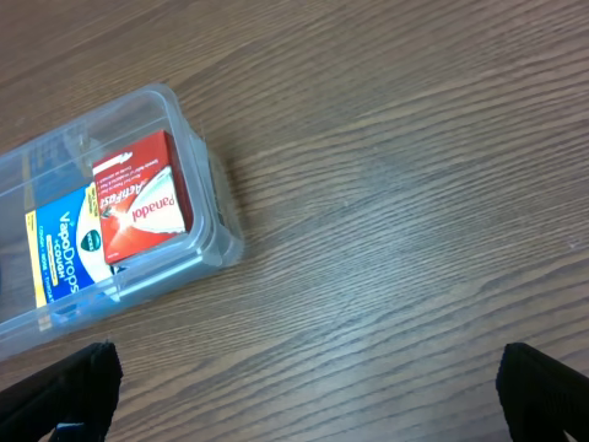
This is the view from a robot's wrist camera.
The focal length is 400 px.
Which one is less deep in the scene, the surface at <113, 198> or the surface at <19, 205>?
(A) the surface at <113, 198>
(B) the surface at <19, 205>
A
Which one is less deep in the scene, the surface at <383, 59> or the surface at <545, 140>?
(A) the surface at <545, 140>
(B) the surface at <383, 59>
A
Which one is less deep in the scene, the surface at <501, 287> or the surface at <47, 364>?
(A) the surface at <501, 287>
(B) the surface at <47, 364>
A
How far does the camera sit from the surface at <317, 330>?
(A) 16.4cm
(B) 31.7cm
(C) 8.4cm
B
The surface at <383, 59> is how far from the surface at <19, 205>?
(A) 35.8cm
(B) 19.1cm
A
